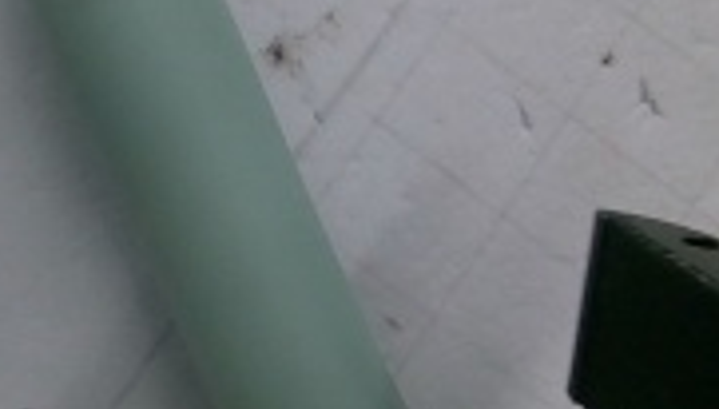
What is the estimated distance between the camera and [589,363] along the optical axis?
0.332 feet

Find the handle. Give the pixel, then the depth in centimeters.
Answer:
(204, 196), 10.9 centimeters

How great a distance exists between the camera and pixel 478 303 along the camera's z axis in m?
0.135

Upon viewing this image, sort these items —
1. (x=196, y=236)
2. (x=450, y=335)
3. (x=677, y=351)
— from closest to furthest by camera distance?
(x=677, y=351), (x=196, y=236), (x=450, y=335)

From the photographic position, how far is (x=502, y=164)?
5.49 inches

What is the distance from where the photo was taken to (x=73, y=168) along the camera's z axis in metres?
0.121

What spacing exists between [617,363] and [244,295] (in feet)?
0.139

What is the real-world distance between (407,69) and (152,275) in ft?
0.166

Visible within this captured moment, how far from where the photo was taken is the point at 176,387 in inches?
4.76

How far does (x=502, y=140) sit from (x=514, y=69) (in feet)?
0.038

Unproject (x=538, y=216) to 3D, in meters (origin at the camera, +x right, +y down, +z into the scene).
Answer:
(0.026, 0.002, 0.140)

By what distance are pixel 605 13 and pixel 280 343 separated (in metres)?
0.079

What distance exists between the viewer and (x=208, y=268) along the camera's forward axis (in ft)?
0.356

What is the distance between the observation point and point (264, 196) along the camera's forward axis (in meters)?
0.111

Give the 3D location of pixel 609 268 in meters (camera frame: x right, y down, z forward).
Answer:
(0.025, 0.007, 0.098)

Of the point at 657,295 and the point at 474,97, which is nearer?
the point at 657,295

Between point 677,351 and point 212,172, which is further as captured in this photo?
point 212,172

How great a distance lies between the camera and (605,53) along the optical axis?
147mm
